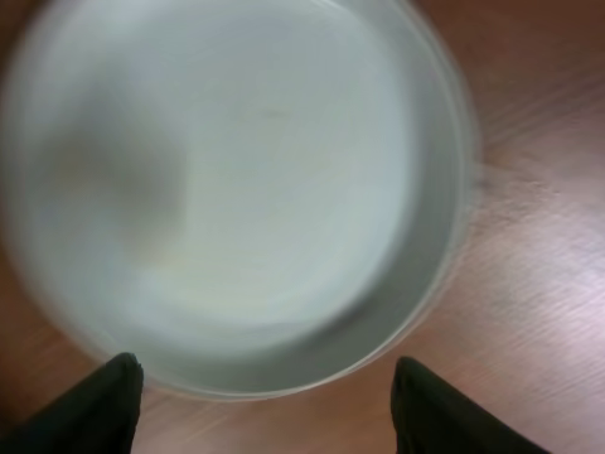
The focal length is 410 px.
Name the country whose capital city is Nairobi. Nairobi is the capital of Kenya.
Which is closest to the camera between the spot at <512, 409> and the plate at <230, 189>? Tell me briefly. The plate at <230, 189>, it seems.
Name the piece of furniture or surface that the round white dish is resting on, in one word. Table
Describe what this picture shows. A blurry close-up view shows a round white plate on a reddish-brown wooden surface, with two dark gripper fingers at the bottom edge.
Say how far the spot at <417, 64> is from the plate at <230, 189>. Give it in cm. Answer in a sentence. I'd say 9.5 centimetres.
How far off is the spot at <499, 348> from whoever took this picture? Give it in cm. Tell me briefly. Looks like 21.0 centimetres.
